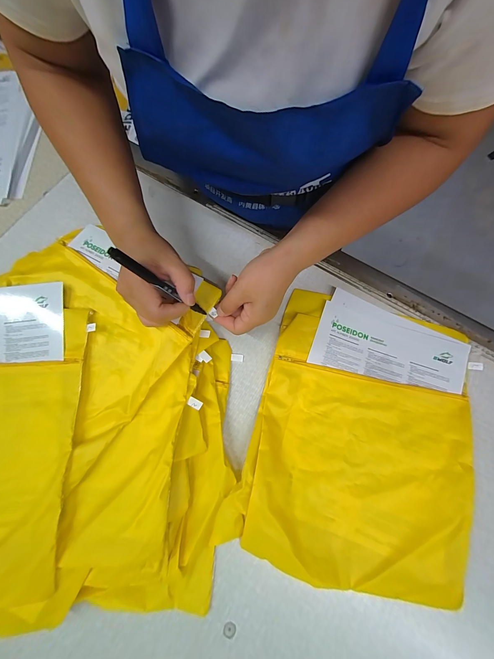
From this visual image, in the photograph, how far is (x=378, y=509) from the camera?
12.23 inches

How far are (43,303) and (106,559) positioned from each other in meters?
0.304

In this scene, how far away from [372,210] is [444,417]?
0.285 meters

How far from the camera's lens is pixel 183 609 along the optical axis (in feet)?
0.940

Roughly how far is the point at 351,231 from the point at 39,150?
60.5 cm

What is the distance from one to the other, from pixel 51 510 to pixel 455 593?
1.492ft

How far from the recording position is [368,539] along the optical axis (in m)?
0.305

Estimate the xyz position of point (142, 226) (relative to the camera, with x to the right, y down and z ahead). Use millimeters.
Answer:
(-117, -117, 283)

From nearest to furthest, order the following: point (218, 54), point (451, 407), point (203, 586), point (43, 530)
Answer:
point (218, 54) → point (43, 530) → point (203, 586) → point (451, 407)

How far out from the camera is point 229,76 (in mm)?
177

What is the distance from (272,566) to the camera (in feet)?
0.977

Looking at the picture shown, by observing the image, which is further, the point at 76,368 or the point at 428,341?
the point at 428,341

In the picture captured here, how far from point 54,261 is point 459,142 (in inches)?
19.35

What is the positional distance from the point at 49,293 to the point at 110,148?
0.639 feet

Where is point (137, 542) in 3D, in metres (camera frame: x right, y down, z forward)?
(-0.114, 0.223, 0.267)

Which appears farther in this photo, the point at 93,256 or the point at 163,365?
the point at 93,256

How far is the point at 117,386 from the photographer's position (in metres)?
0.315

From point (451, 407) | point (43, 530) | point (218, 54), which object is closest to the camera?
point (218, 54)

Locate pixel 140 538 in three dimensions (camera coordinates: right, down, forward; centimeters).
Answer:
(-11.1, 22.0, 26.7)

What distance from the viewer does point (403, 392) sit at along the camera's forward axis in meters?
0.347

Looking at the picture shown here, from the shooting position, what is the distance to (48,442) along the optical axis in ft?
0.944

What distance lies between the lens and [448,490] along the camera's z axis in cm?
30.6
